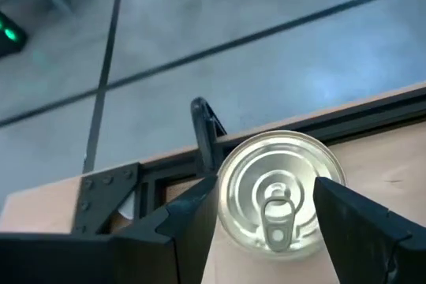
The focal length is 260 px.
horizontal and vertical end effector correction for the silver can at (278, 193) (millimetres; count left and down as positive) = [-13, 28]
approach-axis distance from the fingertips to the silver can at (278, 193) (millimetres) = 45
